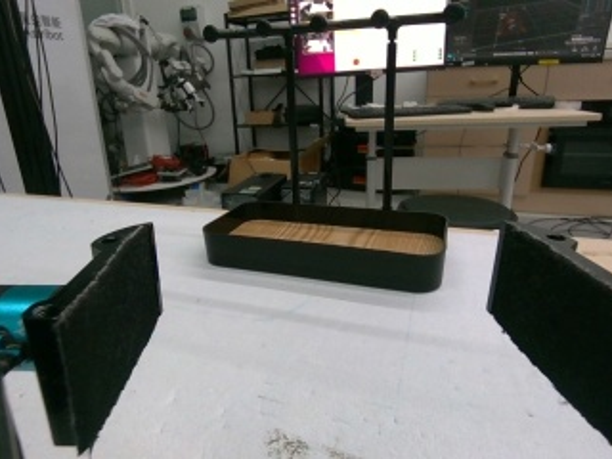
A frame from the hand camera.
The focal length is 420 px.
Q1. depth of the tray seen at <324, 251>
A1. 31.3 cm.

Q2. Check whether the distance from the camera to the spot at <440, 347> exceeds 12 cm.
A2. Yep.

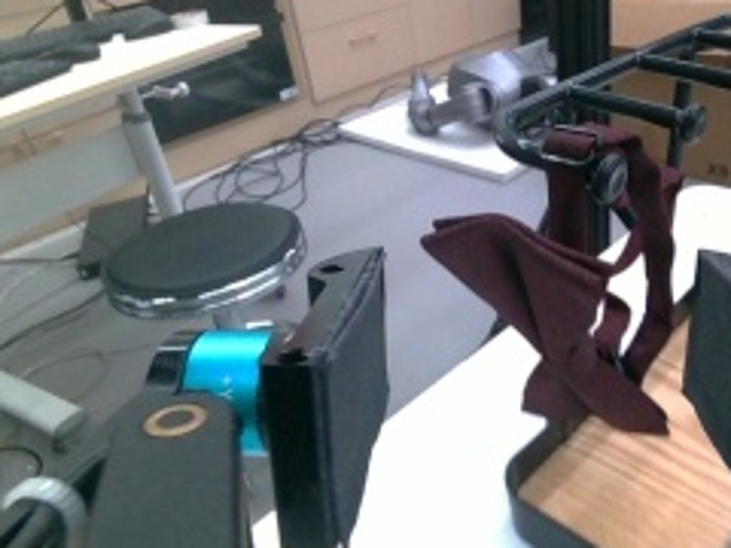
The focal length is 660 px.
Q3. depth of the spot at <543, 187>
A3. 202.5 cm.

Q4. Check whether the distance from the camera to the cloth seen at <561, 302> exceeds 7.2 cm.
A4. Yep.

